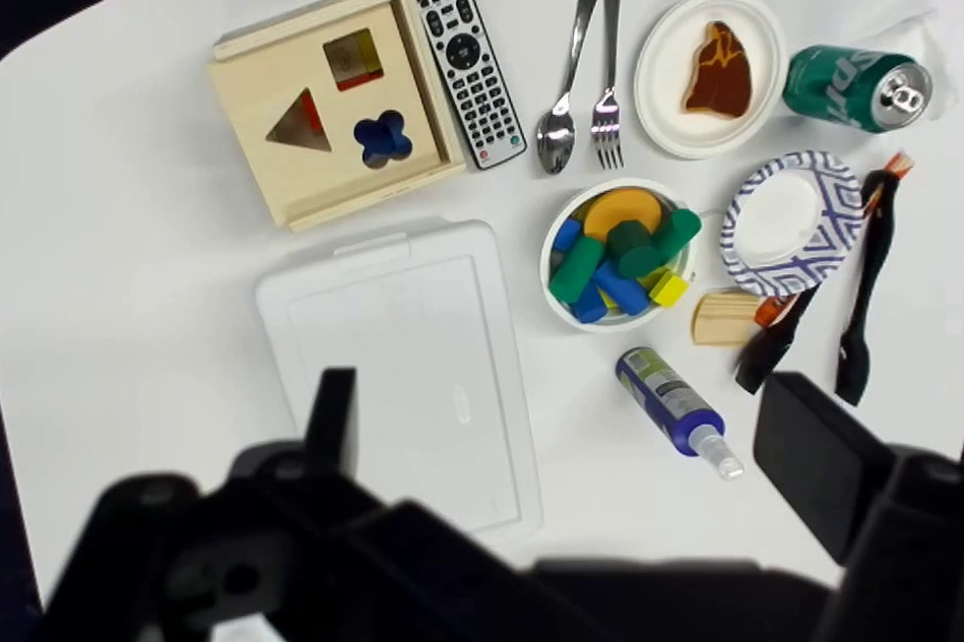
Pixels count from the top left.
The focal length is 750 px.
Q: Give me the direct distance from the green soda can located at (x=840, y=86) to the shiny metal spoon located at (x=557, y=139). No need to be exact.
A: Best guess: 239 millimeters.
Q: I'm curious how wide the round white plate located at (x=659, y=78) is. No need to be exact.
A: About 150 millimeters.
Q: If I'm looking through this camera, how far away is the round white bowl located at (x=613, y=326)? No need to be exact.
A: That's 724 millimeters.
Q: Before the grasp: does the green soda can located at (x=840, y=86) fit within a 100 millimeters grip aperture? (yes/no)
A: yes
